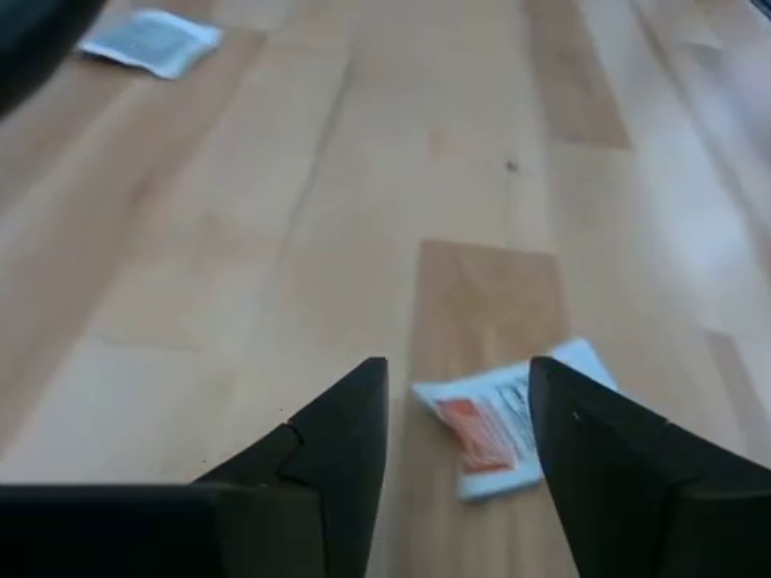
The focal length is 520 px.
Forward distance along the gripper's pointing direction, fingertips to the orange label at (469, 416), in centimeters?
Looks like 1.8 centimeters.
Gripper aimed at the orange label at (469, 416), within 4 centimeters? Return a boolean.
true
